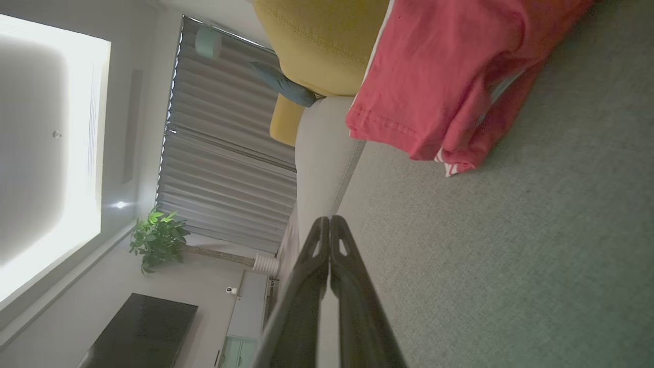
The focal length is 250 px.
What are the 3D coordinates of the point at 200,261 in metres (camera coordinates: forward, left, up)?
(3.522, 1.785, -0.810)

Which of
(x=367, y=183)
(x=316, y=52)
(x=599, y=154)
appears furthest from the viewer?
(x=316, y=52)

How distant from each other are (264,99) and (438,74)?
12.396 ft

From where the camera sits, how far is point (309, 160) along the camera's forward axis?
112.4 cm

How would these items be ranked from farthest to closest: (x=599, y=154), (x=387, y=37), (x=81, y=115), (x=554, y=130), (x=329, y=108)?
(x=81, y=115) → (x=329, y=108) → (x=387, y=37) → (x=554, y=130) → (x=599, y=154)

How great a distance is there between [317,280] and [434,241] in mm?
149

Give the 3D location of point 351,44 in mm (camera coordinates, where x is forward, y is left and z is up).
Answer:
(492, -47, 314)

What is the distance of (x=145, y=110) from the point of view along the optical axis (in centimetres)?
338.3

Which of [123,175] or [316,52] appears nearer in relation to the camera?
[316,52]

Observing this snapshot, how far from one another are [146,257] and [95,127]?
5.200ft

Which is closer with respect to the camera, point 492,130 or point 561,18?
point 561,18

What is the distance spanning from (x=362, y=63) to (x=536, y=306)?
0.53 m

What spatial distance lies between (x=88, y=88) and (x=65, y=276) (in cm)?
200.5

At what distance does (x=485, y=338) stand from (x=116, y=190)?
4.36 metres

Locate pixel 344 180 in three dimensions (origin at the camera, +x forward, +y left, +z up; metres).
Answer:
(0.652, -0.044, 0.063)

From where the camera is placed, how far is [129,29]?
2603mm

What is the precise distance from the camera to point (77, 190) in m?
2.60

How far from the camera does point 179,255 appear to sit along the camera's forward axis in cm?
340.8

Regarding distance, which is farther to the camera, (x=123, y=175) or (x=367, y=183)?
(x=123, y=175)

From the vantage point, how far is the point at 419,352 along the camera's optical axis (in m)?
0.18

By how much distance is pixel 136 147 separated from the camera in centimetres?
349.3

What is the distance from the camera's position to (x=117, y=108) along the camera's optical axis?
2860 millimetres

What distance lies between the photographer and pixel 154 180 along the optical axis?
3.77 metres
